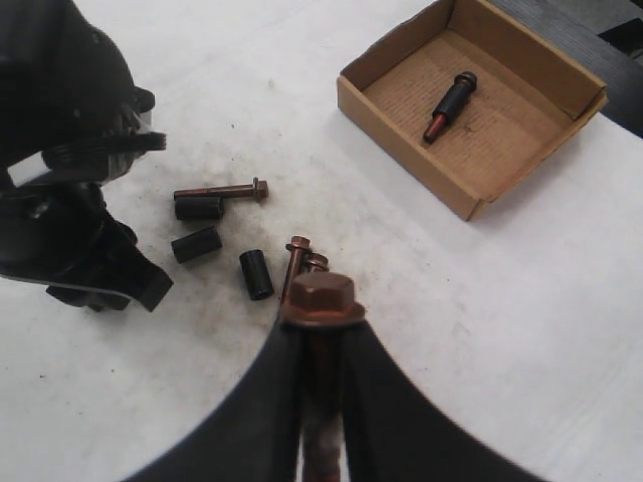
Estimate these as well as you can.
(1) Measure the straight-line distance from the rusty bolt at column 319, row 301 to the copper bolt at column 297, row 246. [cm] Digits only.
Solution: 25.5
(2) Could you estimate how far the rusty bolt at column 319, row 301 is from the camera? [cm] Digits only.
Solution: 10.9
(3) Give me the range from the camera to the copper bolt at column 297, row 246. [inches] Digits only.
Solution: 14.3
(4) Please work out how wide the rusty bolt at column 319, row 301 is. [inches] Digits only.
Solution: 0.6
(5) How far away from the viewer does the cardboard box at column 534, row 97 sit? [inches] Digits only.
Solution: 17.3
